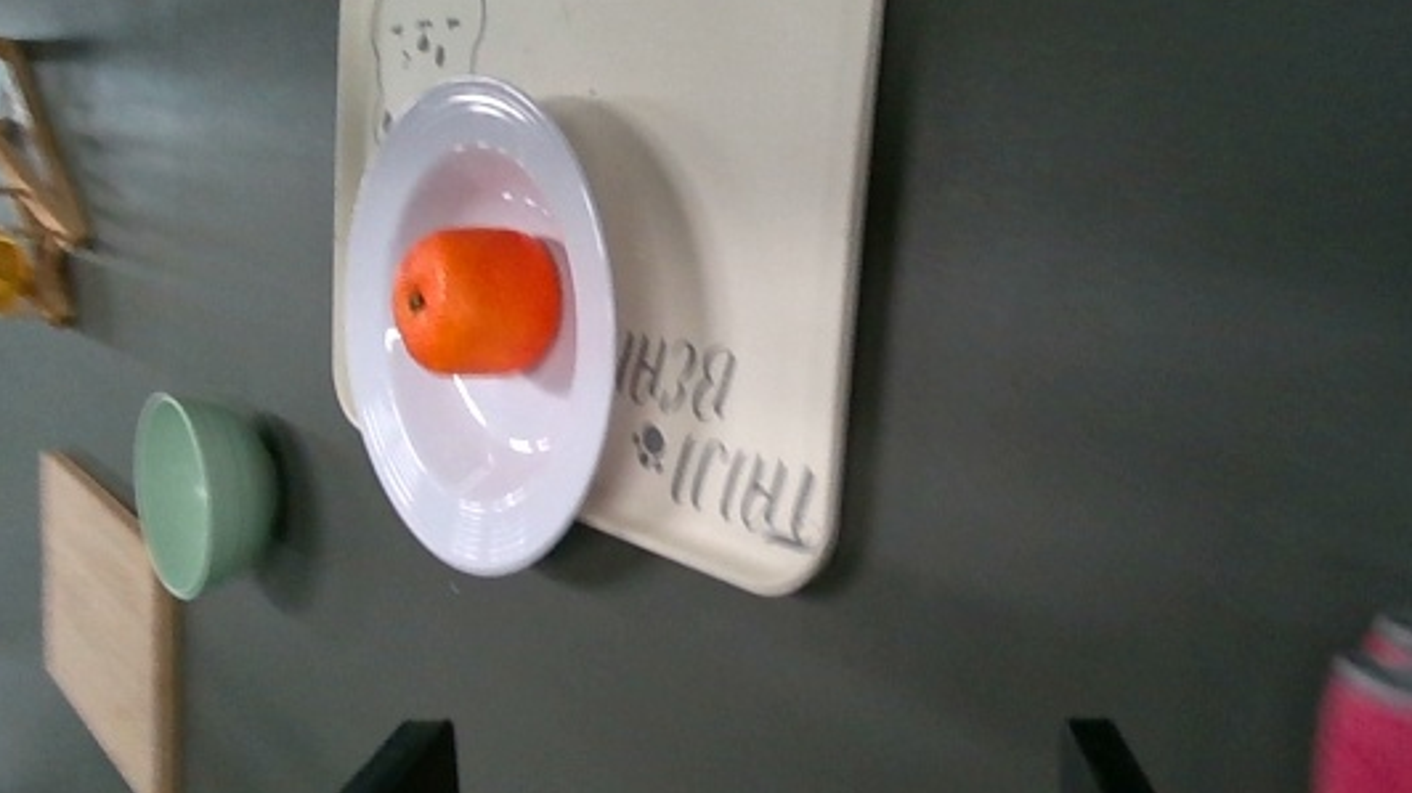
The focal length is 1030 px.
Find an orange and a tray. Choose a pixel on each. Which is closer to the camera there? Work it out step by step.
Orange: at (476, 303), depth ~ 43.0 cm
Tray: at (749, 72), depth ~ 38.2 cm
Comparison: 38.2 < 43.0
Closer: tray
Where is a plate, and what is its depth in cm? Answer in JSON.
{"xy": [457, 484], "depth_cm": 49.5}
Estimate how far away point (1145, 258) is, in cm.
29.0
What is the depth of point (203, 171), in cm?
74.7
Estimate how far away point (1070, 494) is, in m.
0.310
